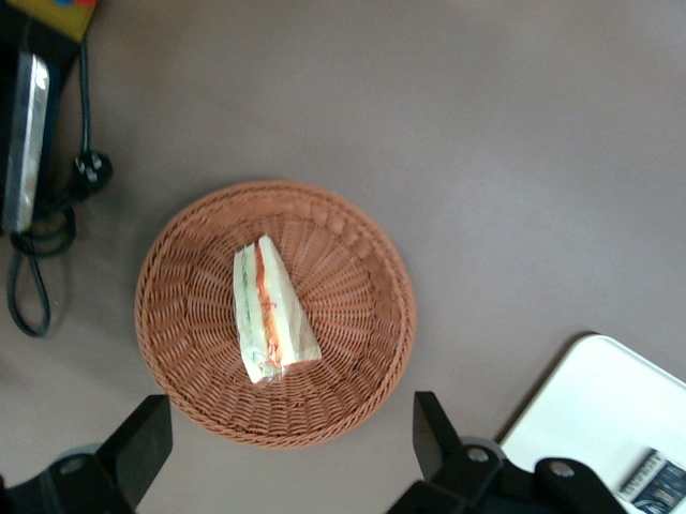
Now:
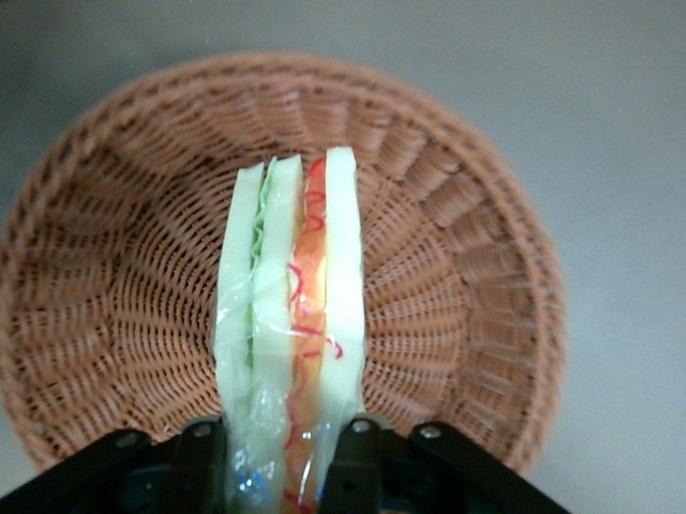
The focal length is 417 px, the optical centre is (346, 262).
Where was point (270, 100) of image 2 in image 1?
[236, 205]
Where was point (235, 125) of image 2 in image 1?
[224, 219]
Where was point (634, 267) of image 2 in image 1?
[448, 224]
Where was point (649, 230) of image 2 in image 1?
[449, 204]
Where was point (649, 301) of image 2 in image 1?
[463, 239]
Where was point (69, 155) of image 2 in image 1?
[156, 257]
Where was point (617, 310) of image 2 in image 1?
[448, 249]
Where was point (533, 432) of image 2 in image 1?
[405, 321]
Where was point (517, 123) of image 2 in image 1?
[361, 172]
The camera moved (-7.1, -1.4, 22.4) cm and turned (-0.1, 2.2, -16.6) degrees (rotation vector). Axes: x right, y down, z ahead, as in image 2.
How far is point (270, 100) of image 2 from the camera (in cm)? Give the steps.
Match in image 1: (236, 205)
Lens distortion: small
With the camera's turn undone = (236, 205) rotated by (0.1, -2.2, 16.6) degrees = (240, 172)
Disparity in y = 172 - 100 = 72 px
Pixels from centre = 172 - 262 = -90 px
Depth = (focal length · move down - pixels from centre · move ahead) / disparity = (417 · (-1.4) - (-90) · 22.4) / 72 = (-583.8 - (-2016)) / 72 = 1432.2 / 72 = 19.9 cm
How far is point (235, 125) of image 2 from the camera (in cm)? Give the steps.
Match in image 1: (224, 219)
Lens distortion: small
With the camera's turn undone = (224, 219) rotated by (0.1, -2.2, 16.6) degrees = (224, 182)
Disparity in y = 182 - 125 = 57 px
Pixels from centre = 182 - 262 = -80 px
Depth = (focal length · move down - pixels from centre · move ahead) / disparity = (417 · (-1.4) - (-80) · 22.4) / 57 = (-583.8 - (-1792)) / 57 = 1208.2 / 57 = 21.2 cm
